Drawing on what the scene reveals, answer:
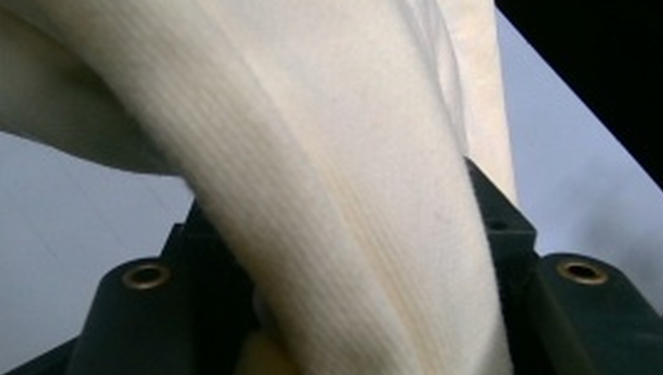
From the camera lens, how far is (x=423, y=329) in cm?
6.7

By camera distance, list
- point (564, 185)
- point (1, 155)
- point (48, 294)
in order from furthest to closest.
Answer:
point (564, 185)
point (1, 155)
point (48, 294)

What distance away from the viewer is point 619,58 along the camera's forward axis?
2.352 ft

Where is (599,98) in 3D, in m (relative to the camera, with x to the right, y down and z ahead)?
(0.346, -0.115, 0.720)

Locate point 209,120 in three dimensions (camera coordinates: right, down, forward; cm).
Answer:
(-1.4, -0.7, 6.0)

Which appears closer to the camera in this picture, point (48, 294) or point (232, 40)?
point (232, 40)

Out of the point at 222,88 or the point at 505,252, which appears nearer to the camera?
the point at 222,88

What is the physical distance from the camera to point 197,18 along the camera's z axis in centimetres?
6.1

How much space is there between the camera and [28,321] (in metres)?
0.23

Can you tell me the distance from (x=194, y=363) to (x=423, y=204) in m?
0.04

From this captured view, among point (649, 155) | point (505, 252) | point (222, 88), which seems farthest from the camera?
point (649, 155)

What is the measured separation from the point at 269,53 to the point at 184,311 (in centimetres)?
3.6

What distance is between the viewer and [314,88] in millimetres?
67

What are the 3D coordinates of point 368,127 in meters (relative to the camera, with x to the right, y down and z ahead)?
(0.005, -0.008, 0.070)

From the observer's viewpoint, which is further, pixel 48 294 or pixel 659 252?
pixel 659 252

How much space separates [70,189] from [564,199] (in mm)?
368

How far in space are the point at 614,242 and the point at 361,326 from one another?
0.45 metres

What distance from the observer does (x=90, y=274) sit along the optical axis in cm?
25.3

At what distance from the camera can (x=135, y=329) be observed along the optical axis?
0.219 feet

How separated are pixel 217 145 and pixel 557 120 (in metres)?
0.48

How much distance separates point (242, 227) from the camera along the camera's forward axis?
0.06 m

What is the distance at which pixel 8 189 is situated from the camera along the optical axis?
10.05 inches
